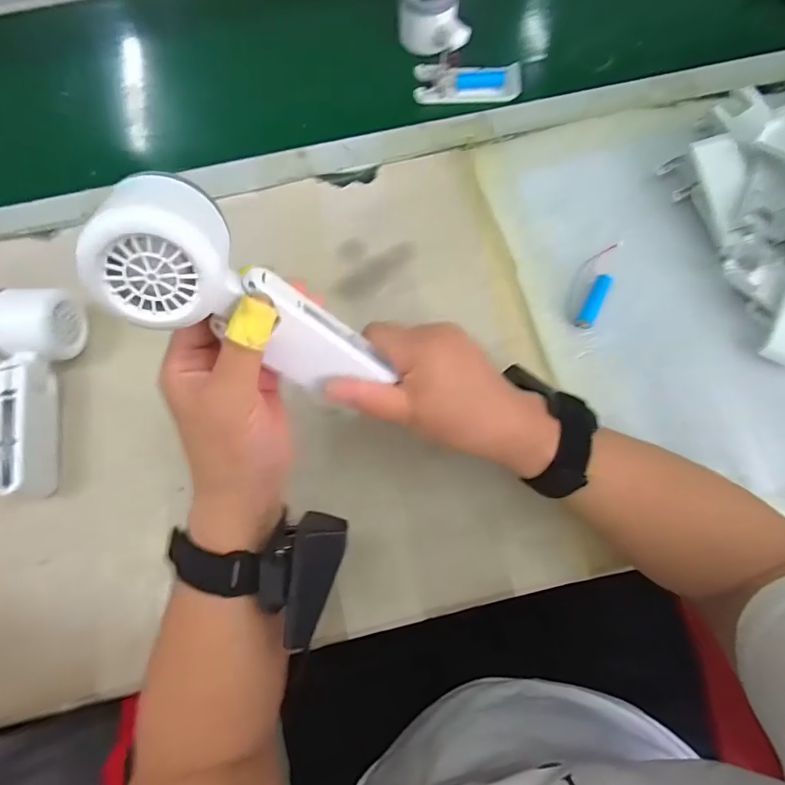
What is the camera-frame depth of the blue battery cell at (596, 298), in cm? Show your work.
Edge pixels: (608, 274), (582, 328)
Real size parallel to the image plane ≈ 5.1 cm
Size in pixels = √((608 - 582)² + (328 - 274)²) = 60 px
Focal length ≈ 480 px
Distance = focal length × real size / size in pixels = 480 × 5.1 / 60 = 40.8 cm
